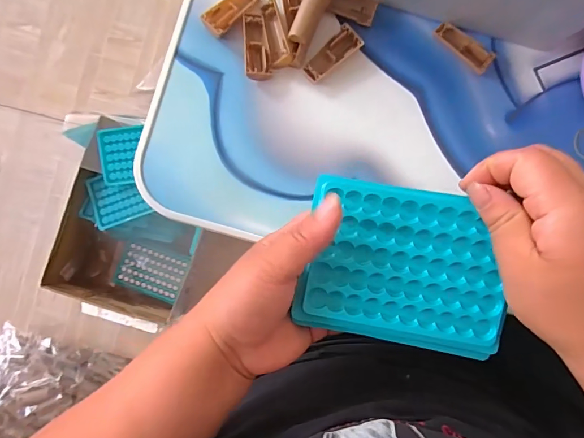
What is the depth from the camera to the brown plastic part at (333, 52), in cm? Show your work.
Edge pixels: (355, 32), (309, 78)
Actual size across the view ≈ 5.1 cm
Apparent size = √((355 − 309)² + (78 − 32)²) = 65 px
Focal length ≈ 400 px
Distance = focal length × actual size ÷ apparent size = 400 × 5.1 ÷ 65 = 31.4 cm
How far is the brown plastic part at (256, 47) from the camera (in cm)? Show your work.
Edge pixels: (253, 14), (259, 80)
Actual size across the view ≈ 5.1 cm
Apparent size = √((259 − 253)² + (80 − 14)²) = 66 px
Distance = focal length × actual size ÷ apparent size = 400 × 5.1 ÷ 66 = 30.9 cm
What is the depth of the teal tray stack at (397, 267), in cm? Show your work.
Edge pixels: (303, 271), (506, 311)
Actual size across the view ≈ 12.8 cm
Apparent size = √((506 − 303)² + (311 − 271)²) = 207 px
Distance = focal length × actual size ÷ apparent size = 400 × 12.8 ÷ 207 = 24.7 cm
